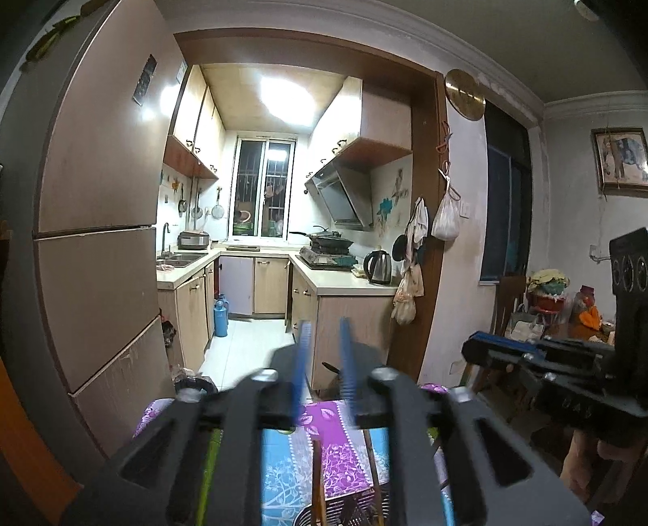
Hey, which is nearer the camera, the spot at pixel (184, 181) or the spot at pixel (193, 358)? the spot at pixel (193, 358)
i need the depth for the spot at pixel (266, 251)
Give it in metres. approx. 2.78 m
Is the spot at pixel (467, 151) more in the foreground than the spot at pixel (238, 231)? yep
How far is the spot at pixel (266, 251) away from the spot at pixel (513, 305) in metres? approx. 2.49 m
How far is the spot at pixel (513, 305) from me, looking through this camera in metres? approx. 1.41 m
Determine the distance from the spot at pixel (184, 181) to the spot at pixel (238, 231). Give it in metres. approx. 1.00 m
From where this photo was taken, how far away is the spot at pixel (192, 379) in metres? approx. 1.13 m
